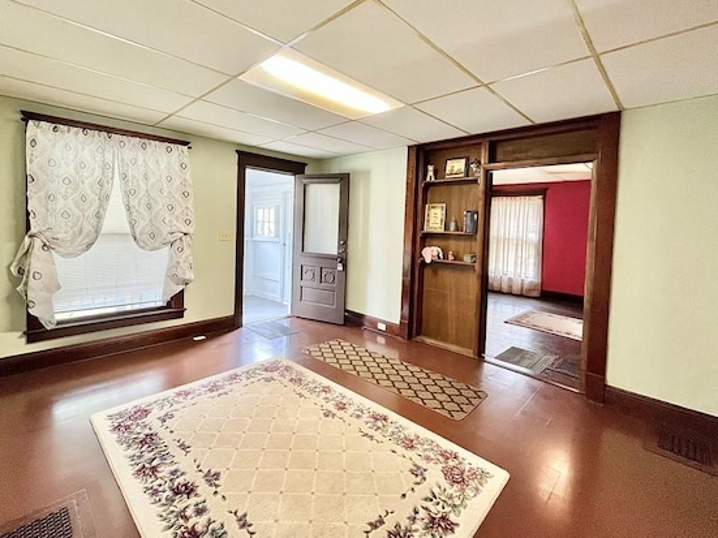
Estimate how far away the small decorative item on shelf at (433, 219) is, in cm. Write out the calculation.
Endpoints: (434, 203), (434, 232)
True size ≈ 37.0 cm
Size in pixels = 232 − 203 = 29 px
Focal length ≈ 330 px
Depth = focal length × true size / size in pixels = 330 × 37.0 / 29 = 421.0 cm
